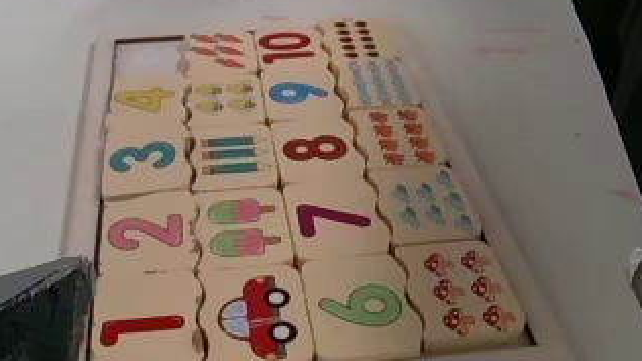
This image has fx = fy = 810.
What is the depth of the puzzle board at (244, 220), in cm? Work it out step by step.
Real span ≈ 13.2 cm
Edges: (64, 240), (490, 195)
Apparent span = √((490 − 64)² + (240 − 195)²) = 428 px
Depth = focal length × real span / apparent span = 810 × 13.2 / 428 = 25.0 cm
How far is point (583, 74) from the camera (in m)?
0.323
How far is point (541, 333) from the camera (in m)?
0.213
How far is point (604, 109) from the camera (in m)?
0.304
